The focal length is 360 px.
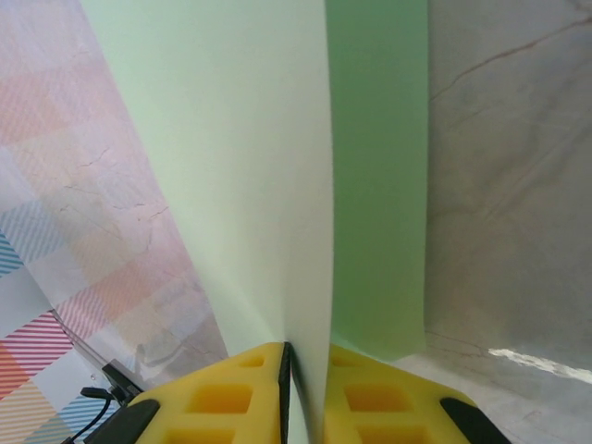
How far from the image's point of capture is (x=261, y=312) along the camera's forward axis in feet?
0.392

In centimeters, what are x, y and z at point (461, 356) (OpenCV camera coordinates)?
(4.0, 3.1, 8.4)

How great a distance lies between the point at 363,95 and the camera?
6.4cm

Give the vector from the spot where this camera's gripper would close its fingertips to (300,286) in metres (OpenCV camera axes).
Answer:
(0.001, -0.019, 0.003)

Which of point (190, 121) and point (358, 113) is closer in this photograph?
point (358, 113)

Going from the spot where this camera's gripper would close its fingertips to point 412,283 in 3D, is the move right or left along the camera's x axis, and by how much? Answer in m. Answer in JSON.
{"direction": "right", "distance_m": 0.025}

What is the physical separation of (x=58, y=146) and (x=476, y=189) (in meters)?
0.199

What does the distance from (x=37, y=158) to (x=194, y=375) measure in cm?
21.4

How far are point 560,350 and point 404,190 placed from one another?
0.138 feet

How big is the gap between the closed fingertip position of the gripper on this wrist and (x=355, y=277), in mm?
28

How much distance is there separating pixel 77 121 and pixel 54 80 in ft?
0.059

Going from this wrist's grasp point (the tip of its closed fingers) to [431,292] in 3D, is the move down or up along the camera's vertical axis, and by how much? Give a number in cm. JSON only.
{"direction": "up", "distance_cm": 2.0}

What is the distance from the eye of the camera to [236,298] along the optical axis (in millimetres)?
133

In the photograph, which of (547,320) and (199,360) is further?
(199,360)

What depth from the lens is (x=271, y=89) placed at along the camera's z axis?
7.7cm

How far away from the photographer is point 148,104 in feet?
0.369

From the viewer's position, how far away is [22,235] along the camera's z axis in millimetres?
402

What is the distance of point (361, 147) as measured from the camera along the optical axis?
0.225 feet

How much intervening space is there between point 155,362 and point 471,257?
0.927ft

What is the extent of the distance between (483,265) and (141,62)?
10.3 centimetres

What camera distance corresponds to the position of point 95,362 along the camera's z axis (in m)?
0.536

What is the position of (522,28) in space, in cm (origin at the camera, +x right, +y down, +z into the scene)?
(3.1, -2.6, 4.9)

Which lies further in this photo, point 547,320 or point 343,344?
point 343,344

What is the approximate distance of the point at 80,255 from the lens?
0.273 meters

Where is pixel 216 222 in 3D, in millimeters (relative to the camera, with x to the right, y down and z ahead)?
(-24, 0, 118)

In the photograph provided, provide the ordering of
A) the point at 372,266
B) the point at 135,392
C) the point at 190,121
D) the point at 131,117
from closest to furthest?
the point at 372,266 → the point at 190,121 → the point at 131,117 → the point at 135,392

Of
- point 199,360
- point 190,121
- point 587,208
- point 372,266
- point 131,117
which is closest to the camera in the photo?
point 587,208
